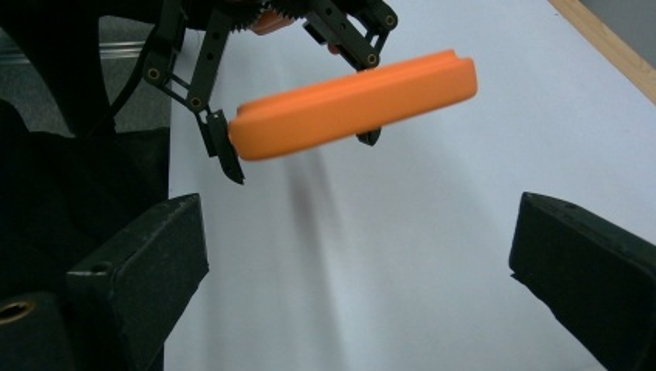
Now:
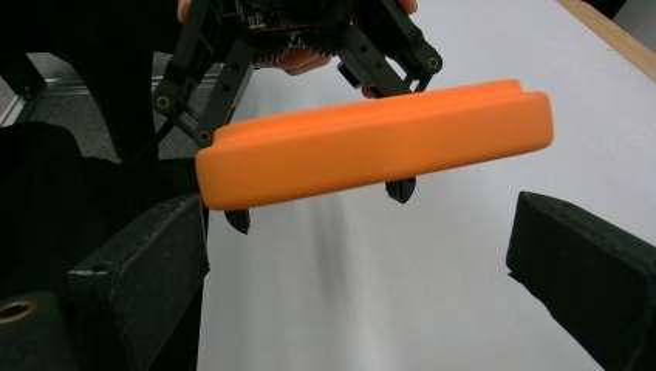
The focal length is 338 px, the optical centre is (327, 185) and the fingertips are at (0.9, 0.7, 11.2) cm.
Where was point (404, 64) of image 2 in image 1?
[364, 21]
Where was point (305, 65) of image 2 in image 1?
[273, 25]
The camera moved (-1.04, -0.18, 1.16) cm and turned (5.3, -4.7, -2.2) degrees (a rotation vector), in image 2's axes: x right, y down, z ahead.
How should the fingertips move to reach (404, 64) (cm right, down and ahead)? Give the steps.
Match in image 1: (364, 21)
Lens distortion: small
Without the rotation = (364, 21) rotated by (-5.3, 4.7, 2.2) degrees = (396, 58)
Disparity in x = 396 - 404 = -8 px, too small to triangulate
Depth ~ 16.3 cm
Right of the camera = (x - centre x) * depth / focal length = (404 - 327) * 16.3 / 338 = 3.7 cm
Down from the camera = (y - centre y) * depth / focal length = (64 - 185) * 16.3 / 338 = -5.8 cm
Offset = (right, down, depth) - fingertips = (3.7, -5.8, 16.3) - (0.9, 0.7, 11.2) = (2.8, -6.5, 5.1) cm
Is that point where the fingertips would close? no
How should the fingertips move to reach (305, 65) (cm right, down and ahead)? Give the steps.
Match in image 1: (273, 25)
Lens distortion: small
Without the rotation = (273, 25) rotated by (-5.3, 4.7, 2.2) degrees = (308, 62)
Disparity in x = 308 - 305 = 3 px, too small to triangulate
Depth ~ 21.3 cm
Right of the camera = (x - centre x) * depth / focal length = (305 - 327) * 21.3 / 338 = -1.4 cm
Down from the camera = (y - centre y) * depth / focal length = (65 - 185) * 21.3 / 338 = -7.6 cm
Offset = (right, down, depth) - fingertips = (-1.4, -7.6, 21.3) - (0.9, 0.7, 11.2) = (-2.3, -8.3, 10.1) cm
Is that point where the fingertips would close? no
